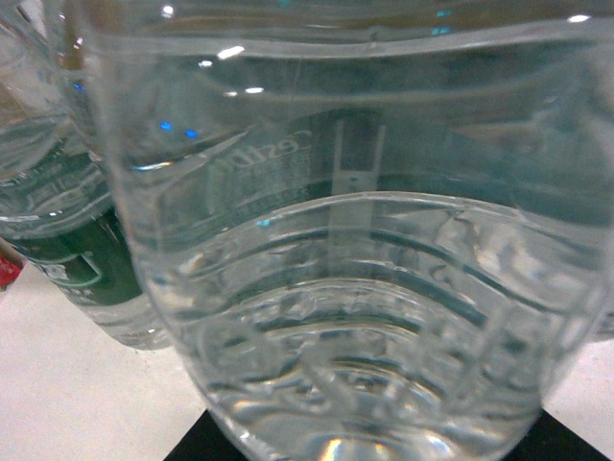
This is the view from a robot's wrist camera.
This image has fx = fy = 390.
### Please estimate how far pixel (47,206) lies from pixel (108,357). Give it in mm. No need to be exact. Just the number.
133

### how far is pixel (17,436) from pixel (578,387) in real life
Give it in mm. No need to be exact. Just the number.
307

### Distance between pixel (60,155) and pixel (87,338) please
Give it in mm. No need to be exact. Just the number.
161

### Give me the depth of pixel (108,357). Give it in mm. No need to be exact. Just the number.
241

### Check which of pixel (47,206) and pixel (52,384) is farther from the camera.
pixel (52,384)

